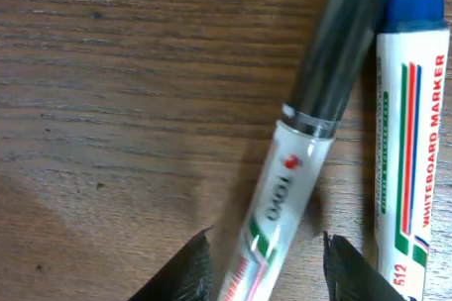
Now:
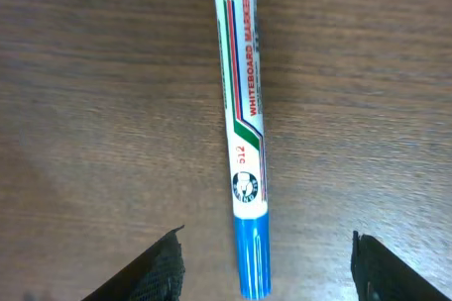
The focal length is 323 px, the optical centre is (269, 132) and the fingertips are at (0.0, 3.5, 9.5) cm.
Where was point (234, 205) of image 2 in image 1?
out of view
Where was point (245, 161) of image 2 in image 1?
[405, 283]
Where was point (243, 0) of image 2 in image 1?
[436, 66]
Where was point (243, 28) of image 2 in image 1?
[430, 108]
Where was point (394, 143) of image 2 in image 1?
out of view
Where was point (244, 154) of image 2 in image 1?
[405, 275]
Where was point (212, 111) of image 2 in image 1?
[349, 199]
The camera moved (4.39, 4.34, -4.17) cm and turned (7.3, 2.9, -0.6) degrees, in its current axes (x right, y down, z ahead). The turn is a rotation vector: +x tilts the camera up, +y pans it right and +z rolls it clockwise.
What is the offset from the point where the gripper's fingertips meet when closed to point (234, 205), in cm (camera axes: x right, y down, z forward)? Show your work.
Same point in image 1: out of view, so can't triangulate
Estimated depth ≈ 13.5 cm
Right of the camera = (x - centre x) · depth / focal length = (234 - 269) · 13.5 / 323 = -1.5 cm
Down from the camera = (y - centre y) · depth / focal length = (205 - 132) · 13.5 / 323 = 3.1 cm
From the fingertips = (right, down, depth) - fingertips = (-1.5, 3.1, 13.5) - (0.0, 3.5, 9.5) = (-1.5, -0.4, 4.0) cm
Between the fingers? no
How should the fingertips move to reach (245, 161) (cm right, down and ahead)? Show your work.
Same point in image 1: (405, 283)
Lens distortion: small
Corrected for the turn = (405, 283) rotated by (-7.3, -2.9, 0.6) degrees = (393, 334)
Parallax in y = 334 - 161 = 173 px
Pixels from centre = 334 - 132 = 202 px
Depth = (focal length · move down - pixels from centre · move ahead) / parallax = (323 · 4.34 - 202 · (-4.17)) / 173 = (1401.82 - (-842.34)) / 173 = 2244.16 / 173 = 13.0 cm
Right of the camera = (x - centre x) · depth / focal length = (245 - 269) · 13.0 / 323 = -1.0 cm
Down from the camera = (y - centre y) · depth / focal length = (161 - 132) · 13.0 / 323 = 1.2 cm
From the fingertips = (right, down, depth) - fingertips = (-1.0, 1.2, 13.0) - (0.0, 3.5, 9.5) = (-1.0, -2.3, 3.5) cm
Between the fingers? no
